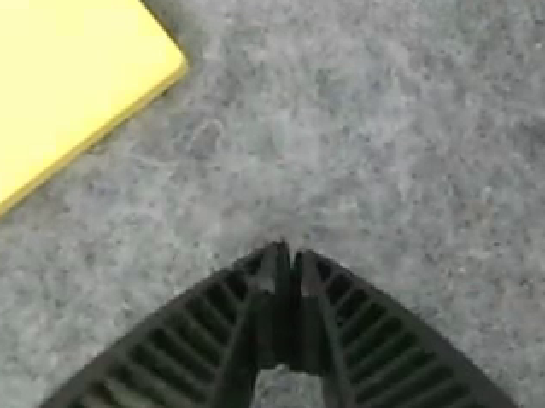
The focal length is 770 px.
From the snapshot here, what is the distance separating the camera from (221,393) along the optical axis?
0.326ft

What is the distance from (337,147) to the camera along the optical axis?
13.5 cm

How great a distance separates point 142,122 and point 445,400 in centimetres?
6.9

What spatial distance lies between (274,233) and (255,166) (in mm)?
12

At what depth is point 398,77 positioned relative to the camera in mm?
135

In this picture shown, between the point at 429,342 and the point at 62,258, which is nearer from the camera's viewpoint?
the point at 429,342

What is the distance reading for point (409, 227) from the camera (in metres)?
0.135

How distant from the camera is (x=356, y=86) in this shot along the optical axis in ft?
0.443

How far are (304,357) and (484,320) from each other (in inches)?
1.47

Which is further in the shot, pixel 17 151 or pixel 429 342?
pixel 17 151

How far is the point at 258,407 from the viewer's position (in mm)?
133

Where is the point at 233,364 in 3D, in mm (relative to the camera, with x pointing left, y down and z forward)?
(5, 21, 105)

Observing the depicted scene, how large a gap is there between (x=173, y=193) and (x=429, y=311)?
4.9 cm

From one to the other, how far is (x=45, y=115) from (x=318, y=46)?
47mm

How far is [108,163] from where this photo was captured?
0.133m

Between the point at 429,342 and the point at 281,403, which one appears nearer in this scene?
the point at 429,342

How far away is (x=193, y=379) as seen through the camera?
0.324 feet

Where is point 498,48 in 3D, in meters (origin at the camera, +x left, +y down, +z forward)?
(-0.041, -0.028, 0.136)

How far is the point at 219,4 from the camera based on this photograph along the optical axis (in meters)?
0.134

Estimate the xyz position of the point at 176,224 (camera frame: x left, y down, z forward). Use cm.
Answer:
(1.6, 0.3, 13.4)

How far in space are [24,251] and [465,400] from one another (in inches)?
3.03
